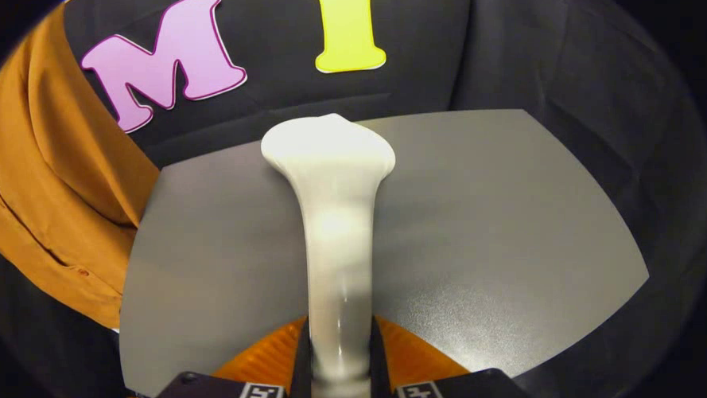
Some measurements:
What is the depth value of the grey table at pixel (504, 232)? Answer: Approx. 195 mm.
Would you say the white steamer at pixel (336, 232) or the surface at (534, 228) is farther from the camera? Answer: The surface at (534, 228).
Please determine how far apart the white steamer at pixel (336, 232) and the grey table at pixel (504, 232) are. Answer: Approx. 145 mm.
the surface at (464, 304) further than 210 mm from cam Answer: No.
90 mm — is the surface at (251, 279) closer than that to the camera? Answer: No.
